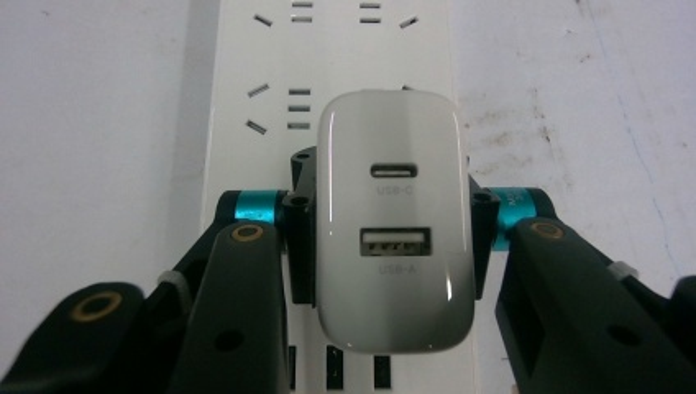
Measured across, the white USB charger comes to 3.1 centimeters.
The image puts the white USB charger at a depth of 7.2 centimeters.
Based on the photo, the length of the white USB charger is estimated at 5.4 centimeters.
